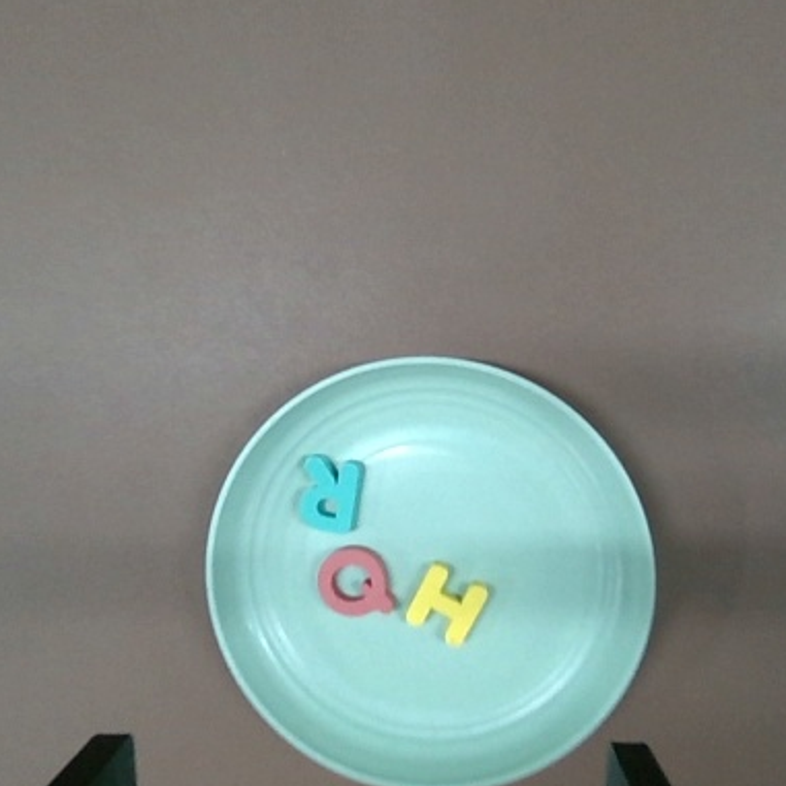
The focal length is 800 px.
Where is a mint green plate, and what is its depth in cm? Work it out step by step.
Pixel: (492, 481)
Edge pixels: (207, 575), (652, 575)
Size in the image = 652 - 207 = 445 px
Actual size ~ 19.8 cm
Depth = focal length * actual size / size in the image = 800 * 19.8 / 445 = 35.6 cm
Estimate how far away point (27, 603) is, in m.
0.400
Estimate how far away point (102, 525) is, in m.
0.390
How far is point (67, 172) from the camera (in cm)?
36.7
